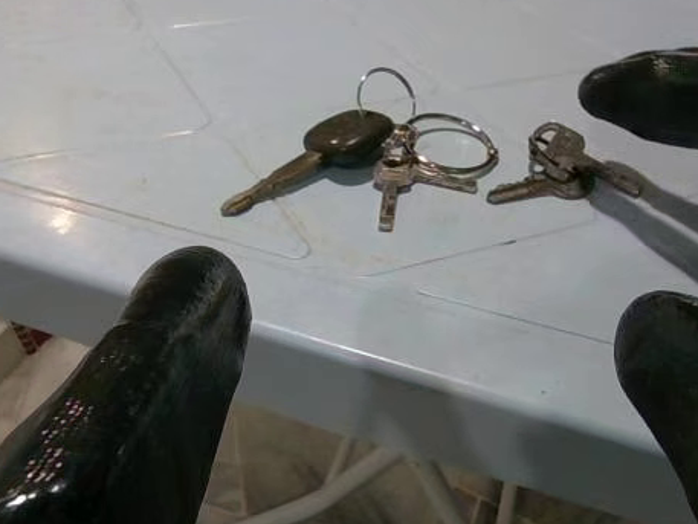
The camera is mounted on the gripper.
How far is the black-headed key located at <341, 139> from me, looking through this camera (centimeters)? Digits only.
24.7
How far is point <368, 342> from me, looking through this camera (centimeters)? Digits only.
18.6
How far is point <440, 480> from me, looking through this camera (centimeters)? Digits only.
18.9
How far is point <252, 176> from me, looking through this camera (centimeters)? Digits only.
25.0
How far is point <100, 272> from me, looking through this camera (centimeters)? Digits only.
21.1
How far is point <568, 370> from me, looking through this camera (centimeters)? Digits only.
17.6
